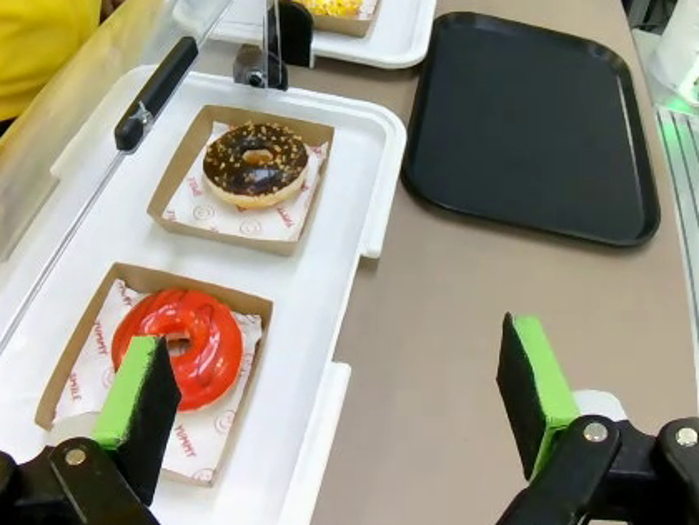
(1) Taking the top-left corner as the origin, which would have the minimum y pixel coordinate, the chocolate-glazed donut seen at (258,162) or the red donut seen at (187,315)?
Options: the red donut | the chocolate-glazed donut
Solution: the chocolate-glazed donut
(2) If this photo were placed immediately to the left of another photo, would the black tray seen at (525,134) be closer to the join than to this photo's outer edge?
Options: yes | no
Solution: yes
